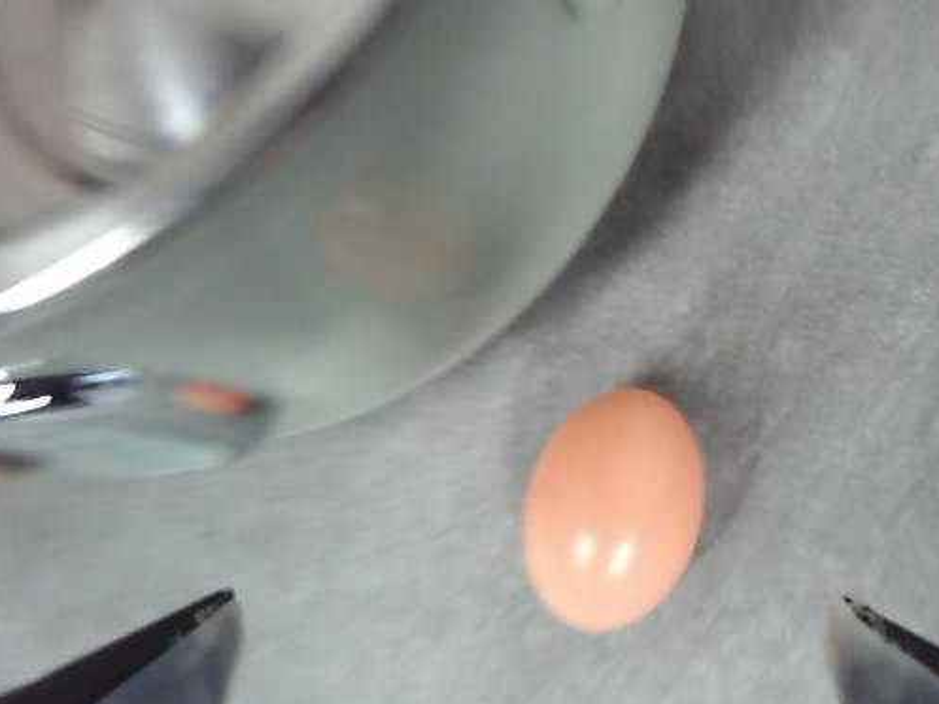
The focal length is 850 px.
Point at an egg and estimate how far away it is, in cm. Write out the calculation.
Position in the image: (614, 508)
Edge pixels: (589, 631), (638, 389)
Size in pixels = sqrt((638 - 589)**2 + (631 - 389)**2) = 247 px
True size ~ 6.0 cm
Distance = focal length * true size / size in pixels = 850 * 6.0 / 247 = 20.6 cm
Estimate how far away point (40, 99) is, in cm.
24.8
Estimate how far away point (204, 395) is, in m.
0.160
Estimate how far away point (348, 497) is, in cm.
24.8
